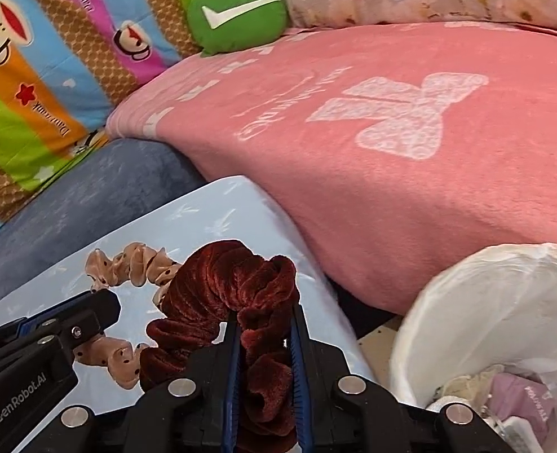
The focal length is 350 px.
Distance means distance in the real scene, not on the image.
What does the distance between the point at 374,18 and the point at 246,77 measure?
18.77 inches

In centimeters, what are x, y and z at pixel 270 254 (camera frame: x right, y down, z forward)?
(-0.9, 3.1, 38.8)

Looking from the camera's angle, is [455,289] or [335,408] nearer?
[335,408]

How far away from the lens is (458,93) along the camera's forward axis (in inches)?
17.42

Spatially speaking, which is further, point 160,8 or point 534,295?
point 160,8

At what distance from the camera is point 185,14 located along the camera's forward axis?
1.075 m

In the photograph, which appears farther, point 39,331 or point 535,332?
point 535,332

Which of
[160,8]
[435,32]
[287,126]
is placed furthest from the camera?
[160,8]

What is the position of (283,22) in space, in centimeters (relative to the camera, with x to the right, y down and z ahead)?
(2.4, -72.4, 109.0)

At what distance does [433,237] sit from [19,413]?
37.3 centimetres

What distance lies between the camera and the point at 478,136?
360 mm

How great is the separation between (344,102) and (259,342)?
1.588 feet

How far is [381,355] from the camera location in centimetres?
48.8

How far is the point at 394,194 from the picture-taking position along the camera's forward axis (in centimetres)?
36.3

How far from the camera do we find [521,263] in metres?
0.258

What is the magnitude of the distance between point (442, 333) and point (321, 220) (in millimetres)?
242

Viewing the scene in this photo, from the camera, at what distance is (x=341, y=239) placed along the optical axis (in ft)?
1.561

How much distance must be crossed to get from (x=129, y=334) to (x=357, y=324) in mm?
372

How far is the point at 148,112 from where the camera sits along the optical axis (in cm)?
86.1

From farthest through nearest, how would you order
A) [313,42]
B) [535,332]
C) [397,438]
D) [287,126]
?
[313,42] → [287,126] → [535,332] → [397,438]

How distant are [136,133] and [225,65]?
32.5 cm

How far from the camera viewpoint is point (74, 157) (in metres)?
0.965

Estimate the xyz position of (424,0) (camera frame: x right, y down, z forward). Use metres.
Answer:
(0.397, -0.611, 0.738)
